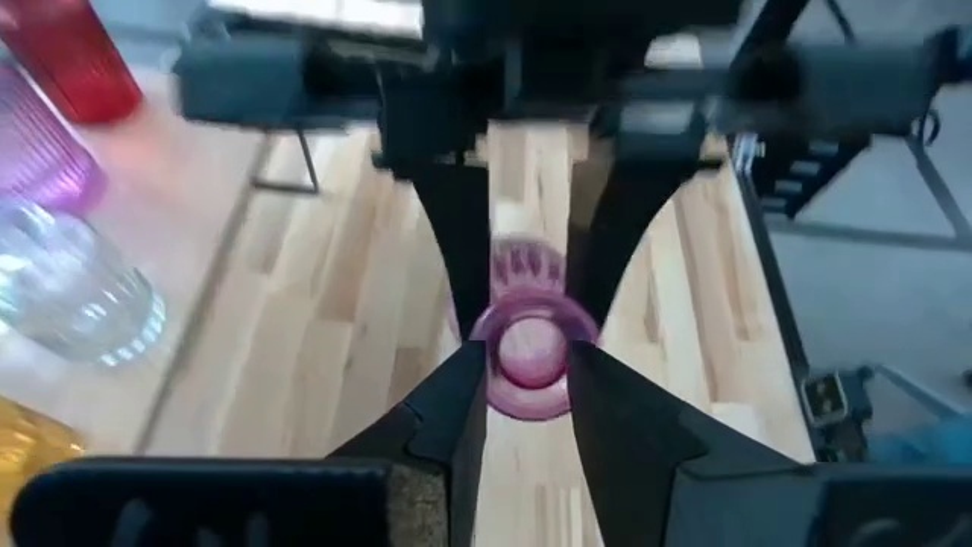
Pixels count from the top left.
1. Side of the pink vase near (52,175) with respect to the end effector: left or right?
left
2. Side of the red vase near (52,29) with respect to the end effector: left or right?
left
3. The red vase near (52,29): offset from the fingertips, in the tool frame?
left 12.0 inches; up 4.0 inches; forward 10.6 inches
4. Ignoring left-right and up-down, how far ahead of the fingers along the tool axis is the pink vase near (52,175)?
8.9 inches
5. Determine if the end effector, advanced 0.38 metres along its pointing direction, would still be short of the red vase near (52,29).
no
